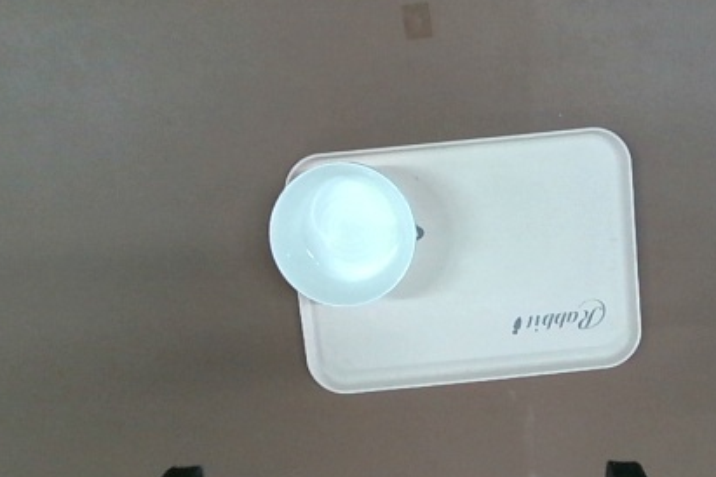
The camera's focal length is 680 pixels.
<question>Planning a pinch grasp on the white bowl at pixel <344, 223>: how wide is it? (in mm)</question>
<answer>119 millimetres</answer>
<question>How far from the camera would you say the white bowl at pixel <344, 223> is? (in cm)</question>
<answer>59.1 centimetres</answer>
